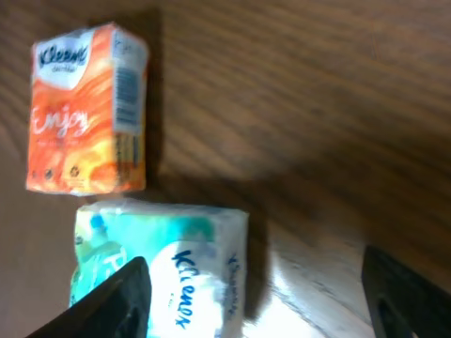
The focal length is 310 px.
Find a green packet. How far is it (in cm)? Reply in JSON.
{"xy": [187, 238], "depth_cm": 10.7}
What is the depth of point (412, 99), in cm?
10.8
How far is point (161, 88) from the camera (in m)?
0.151
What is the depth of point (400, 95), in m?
0.110
